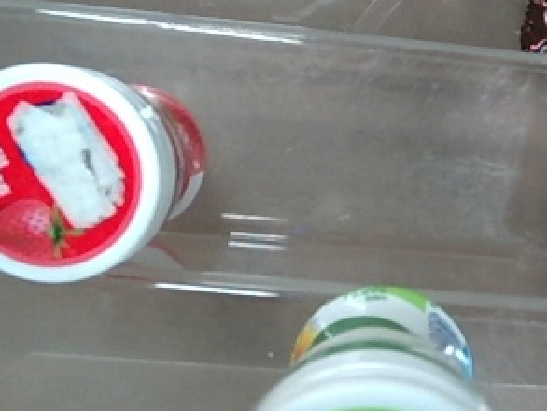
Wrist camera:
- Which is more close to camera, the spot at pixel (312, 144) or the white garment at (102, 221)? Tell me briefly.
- The camera can't see the white garment from here.
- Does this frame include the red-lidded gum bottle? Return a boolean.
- True
